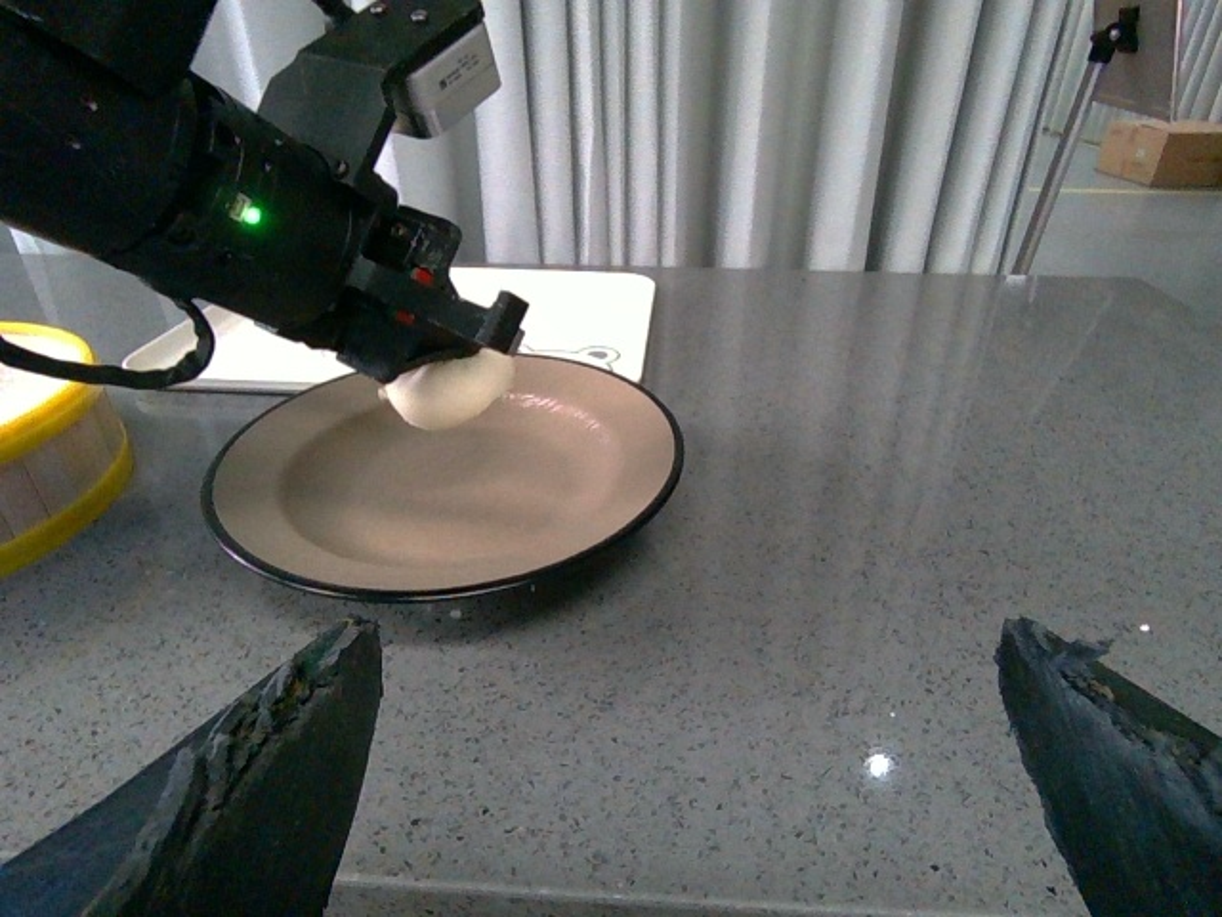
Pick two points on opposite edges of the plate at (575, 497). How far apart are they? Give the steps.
Real size ≈ 21.3 cm
Edge pixels: (203, 511), (685, 453)
Apparent size = √((685 − 203)² + (511 − 453)²) = 485 px
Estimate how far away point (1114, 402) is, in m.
0.523
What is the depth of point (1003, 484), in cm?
43.1
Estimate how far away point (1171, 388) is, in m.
0.540
